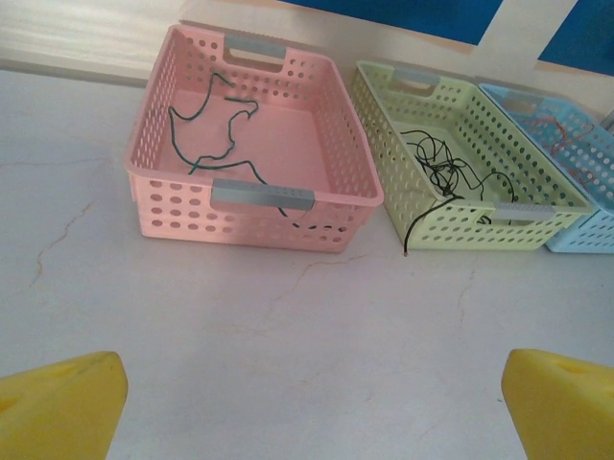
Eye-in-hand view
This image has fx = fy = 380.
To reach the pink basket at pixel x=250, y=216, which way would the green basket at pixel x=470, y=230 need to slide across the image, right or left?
left

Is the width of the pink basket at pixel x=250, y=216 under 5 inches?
no

